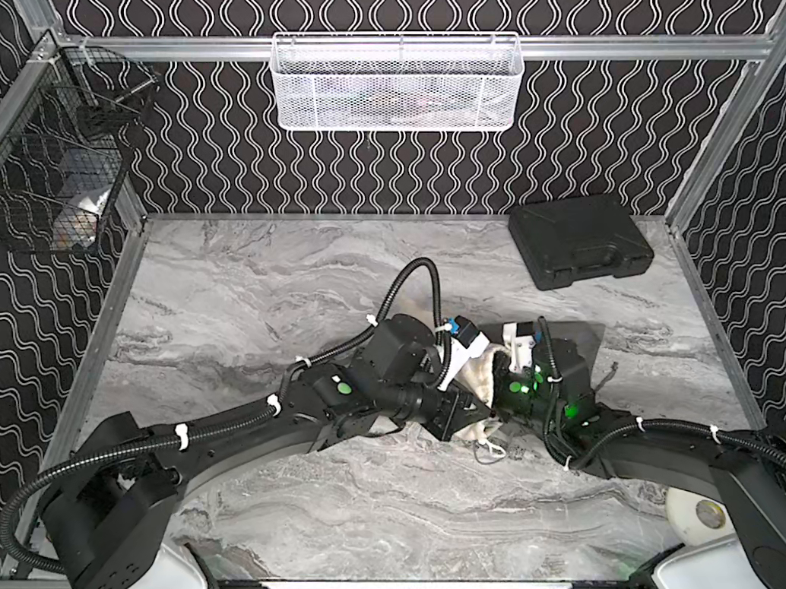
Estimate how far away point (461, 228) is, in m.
1.22
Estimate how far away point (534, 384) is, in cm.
72.8
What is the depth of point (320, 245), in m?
1.19
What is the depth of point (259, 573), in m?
0.80
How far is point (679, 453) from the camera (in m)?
0.55
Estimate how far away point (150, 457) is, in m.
0.46
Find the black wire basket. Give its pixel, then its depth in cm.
(76, 102), 97.9 cm
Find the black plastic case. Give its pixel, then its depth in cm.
(559, 242), 110.7 cm
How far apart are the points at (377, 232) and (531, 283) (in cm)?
33.4
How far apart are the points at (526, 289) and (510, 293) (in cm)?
3.3
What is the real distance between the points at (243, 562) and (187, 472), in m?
0.43
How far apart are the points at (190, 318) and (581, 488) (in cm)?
73.7
